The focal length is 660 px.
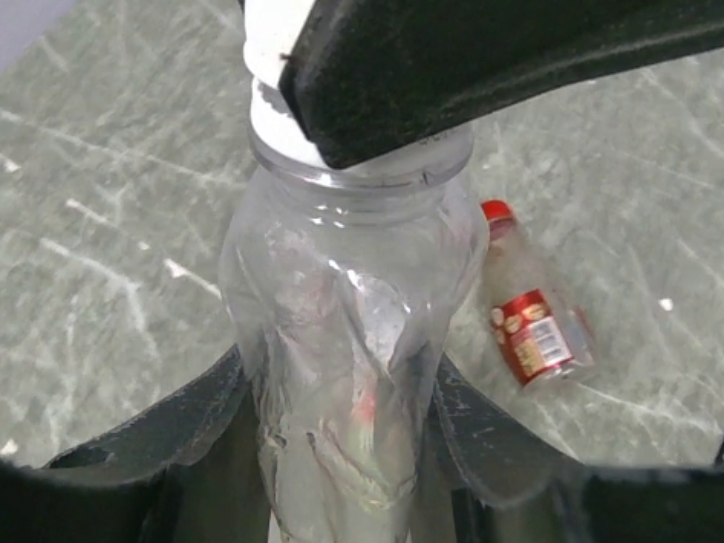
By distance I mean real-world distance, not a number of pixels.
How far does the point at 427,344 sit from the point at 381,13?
5.8 centimetres

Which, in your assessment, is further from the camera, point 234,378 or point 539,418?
point 539,418

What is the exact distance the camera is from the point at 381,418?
108 mm

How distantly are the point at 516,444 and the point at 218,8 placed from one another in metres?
0.661

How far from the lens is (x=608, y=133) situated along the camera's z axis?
1.859ft

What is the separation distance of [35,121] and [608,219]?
0.517 metres

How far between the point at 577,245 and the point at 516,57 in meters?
0.482

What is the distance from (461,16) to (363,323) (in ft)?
0.166

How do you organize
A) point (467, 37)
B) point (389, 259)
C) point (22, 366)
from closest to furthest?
1. point (467, 37)
2. point (389, 259)
3. point (22, 366)

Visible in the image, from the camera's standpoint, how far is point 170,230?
554 millimetres

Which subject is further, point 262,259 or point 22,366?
point 22,366

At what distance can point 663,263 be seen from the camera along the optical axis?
0.514 meters

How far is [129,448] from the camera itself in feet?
0.260

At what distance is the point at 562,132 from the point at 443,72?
1.764 feet

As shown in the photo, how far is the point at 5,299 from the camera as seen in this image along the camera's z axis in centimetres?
53.8

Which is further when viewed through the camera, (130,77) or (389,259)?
(130,77)

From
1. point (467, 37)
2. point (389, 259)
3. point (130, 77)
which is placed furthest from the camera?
point (130, 77)

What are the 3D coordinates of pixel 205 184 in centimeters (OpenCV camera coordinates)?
(-13.4, -7.5, 57.2)

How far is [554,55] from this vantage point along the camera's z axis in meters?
0.071

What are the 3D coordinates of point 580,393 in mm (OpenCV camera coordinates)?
(159, 89, 476)

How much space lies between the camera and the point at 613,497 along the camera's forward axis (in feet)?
0.108

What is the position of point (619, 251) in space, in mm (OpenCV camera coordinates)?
(205, -16, 520)

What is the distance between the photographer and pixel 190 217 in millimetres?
559
